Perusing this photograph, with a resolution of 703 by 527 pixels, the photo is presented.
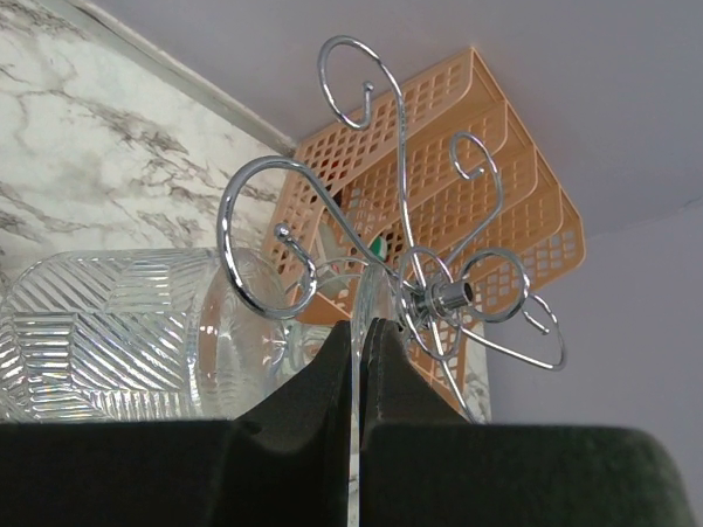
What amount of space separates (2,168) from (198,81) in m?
0.251

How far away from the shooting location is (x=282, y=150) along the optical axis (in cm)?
68.8

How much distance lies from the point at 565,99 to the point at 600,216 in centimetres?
34.0

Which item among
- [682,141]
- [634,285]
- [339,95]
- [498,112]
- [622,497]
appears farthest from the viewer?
[634,285]

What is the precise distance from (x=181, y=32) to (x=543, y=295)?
771 mm

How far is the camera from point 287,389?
0.092 meters

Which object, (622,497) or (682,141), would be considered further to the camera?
(682,141)

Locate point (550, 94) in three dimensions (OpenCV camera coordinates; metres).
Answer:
(0.248, -0.212, 0.613)

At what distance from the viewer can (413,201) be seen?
1.976ft

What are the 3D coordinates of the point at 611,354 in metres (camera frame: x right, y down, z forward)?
(0.458, 0.161, 0.857)

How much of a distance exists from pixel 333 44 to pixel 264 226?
221 millimetres

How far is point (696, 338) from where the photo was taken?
2.540ft

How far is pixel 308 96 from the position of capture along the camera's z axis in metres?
0.637

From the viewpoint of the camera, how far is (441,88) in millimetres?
544

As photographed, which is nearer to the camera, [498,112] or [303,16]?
[303,16]

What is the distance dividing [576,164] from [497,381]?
1.469ft

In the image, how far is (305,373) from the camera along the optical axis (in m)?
0.101

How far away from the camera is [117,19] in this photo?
54.4cm

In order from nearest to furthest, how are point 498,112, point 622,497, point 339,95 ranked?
point 622,497 → point 498,112 → point 339,95

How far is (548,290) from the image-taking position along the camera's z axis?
97.5cm

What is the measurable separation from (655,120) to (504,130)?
25.3 centimetres

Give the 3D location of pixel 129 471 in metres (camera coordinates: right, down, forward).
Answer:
(-0.014, 0.013, 0.032)

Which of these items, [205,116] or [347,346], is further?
[205,116]
